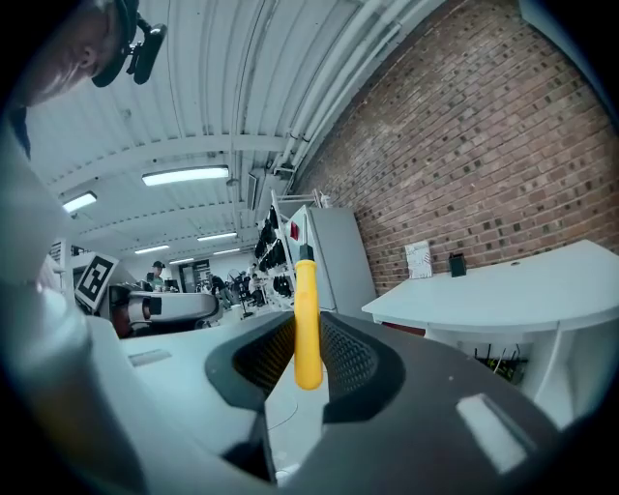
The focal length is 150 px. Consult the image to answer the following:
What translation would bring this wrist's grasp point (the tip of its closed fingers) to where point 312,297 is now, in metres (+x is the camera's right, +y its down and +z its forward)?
(0.011, -0.008, 0.008)

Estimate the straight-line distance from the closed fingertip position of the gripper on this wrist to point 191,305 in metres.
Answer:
0.134

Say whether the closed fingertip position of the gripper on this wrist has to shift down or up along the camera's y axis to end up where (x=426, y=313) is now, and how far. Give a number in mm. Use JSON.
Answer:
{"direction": "down", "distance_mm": 246}

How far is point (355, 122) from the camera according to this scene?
1.225 metres

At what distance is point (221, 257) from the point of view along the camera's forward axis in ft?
15.196

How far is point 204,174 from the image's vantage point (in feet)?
5.456

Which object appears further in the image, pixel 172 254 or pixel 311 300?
pixel 172 254

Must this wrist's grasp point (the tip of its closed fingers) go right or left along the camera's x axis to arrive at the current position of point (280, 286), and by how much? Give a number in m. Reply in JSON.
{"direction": "left", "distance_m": 0.371}

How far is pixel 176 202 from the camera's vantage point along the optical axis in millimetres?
2617

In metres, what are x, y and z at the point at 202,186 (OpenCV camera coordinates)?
(-2.156, -1.143, 2.489)

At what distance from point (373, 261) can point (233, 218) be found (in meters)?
4.211

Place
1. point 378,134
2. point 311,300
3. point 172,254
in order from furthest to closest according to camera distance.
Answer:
point 172,254, point 378,134, point 311,300

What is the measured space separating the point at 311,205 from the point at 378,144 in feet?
4.085

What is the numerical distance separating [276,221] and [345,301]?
1.176 m

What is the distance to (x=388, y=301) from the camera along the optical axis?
752 millimetres

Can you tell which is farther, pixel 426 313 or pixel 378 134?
pixel 378 134

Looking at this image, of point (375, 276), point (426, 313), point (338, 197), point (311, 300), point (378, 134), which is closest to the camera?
point (311, 300)

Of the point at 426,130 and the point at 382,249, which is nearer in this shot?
the point at 426,130

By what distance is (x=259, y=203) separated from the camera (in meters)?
3.208

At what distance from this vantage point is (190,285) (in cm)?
416.3

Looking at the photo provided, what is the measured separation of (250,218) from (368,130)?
4.091m

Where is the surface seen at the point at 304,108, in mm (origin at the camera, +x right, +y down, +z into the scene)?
(-44, -1384, 1200)

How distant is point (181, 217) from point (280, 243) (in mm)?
3380

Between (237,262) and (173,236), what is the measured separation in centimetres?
234.7

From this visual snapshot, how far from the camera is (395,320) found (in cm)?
60.7

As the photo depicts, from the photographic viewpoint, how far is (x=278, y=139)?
1.907 metres

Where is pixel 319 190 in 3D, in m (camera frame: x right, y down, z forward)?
(0.164, -0.747, 2.054)
